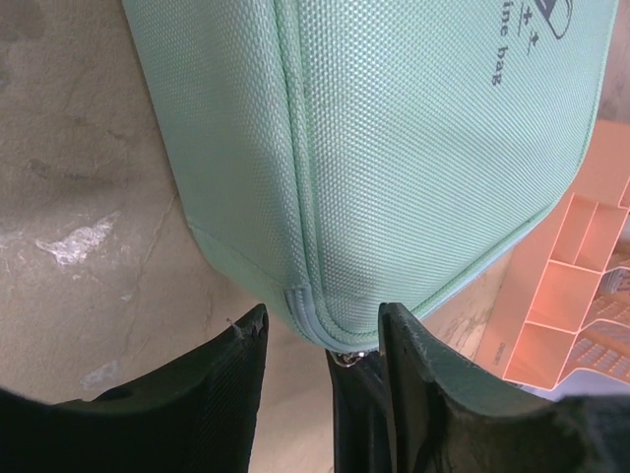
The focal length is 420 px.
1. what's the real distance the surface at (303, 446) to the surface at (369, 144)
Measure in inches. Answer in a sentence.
The 3D distance between the surface at (303, 446) and the surface at (369, 144) comes to 11.3 inches.
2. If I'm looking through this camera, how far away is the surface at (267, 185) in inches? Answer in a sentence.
Measured from the camera, the surface at (267, 185) is 5.3 inches away.
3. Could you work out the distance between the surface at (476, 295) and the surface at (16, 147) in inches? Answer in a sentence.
The distance separating the surface at (476, 295) and the surface at (16, 147) is roughly 17.0 inches.
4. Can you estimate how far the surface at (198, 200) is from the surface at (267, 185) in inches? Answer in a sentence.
The distance from the surface at (267, 185) to the surface at (198, 200) is 2.4 inches.
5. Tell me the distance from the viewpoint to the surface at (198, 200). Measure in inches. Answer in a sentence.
Seen from the camera, the surface at (198, 200) lies at a depth of 7.2 inches.
